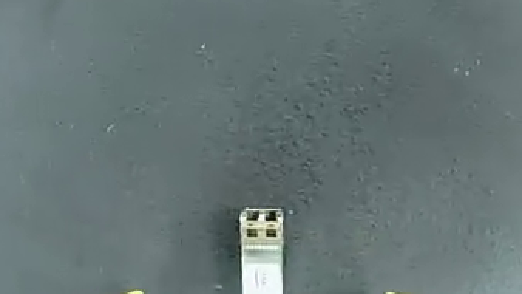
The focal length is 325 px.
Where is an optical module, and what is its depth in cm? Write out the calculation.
Position in the image: (261, 285)
Opposite edges: (243, 283), (283, 283)
Span in the image = 283 - 243 = 40 px
Real span ≈ 1.3 cm
Distance = focal length * real span / span in the image = 325 * 1.3 / 40 = 10.6 cm
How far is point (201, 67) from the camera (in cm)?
11.1
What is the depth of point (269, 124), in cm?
11.0
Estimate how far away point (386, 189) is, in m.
0.108
